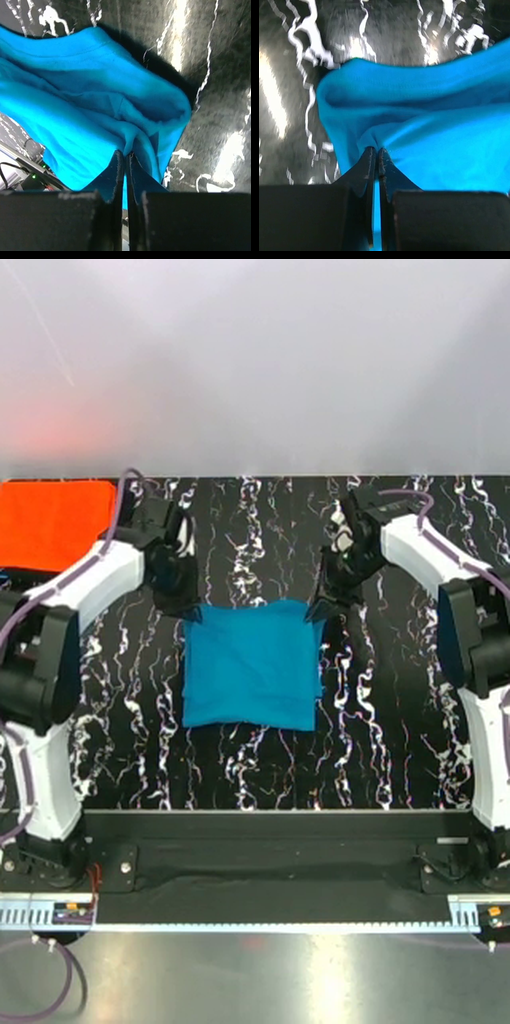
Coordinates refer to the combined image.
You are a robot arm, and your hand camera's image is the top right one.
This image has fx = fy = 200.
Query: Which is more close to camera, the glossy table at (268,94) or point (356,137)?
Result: The glossy table at (268,94).
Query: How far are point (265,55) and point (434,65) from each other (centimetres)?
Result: Approximately 12.8 cm.
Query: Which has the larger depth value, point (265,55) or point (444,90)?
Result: Point (444,90).
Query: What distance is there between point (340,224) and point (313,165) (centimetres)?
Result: Approximately 16.4 cm.
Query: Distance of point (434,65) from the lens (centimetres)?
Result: Approximately 17.4 cm.
